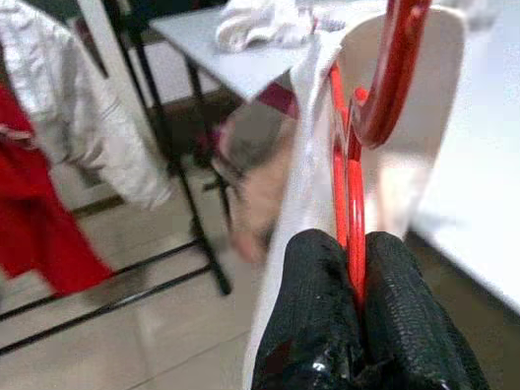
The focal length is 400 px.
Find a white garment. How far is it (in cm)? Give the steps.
Location: (85, 129)
Edge pixels: (33, 126), (105, 79)
Size in the image = √((105 − 33)² + (126 − 79)²) = 86 px
Actual size ≈ 17.3 cm
Depth = focal length × actual size ÷ size in the image = 400 × 17.3 ÷ 86 = 80.5 cm
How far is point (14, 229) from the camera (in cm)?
85.5
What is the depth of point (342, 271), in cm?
7.7
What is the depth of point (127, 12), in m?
0.848
